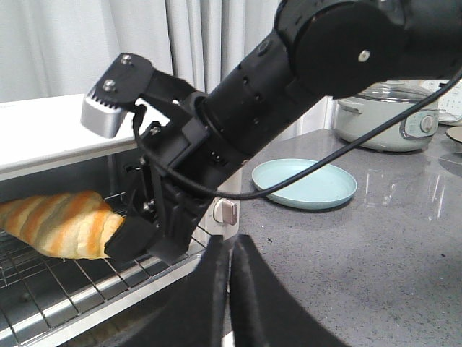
[request] The bread: still ahead of the fingertips after they advance 86 mm in the direction they face? Return a boolean.
[reply] true
[request] What lateral correction lines the TCP up with the bread? A rough figure will do.
[reply] 159 mm left
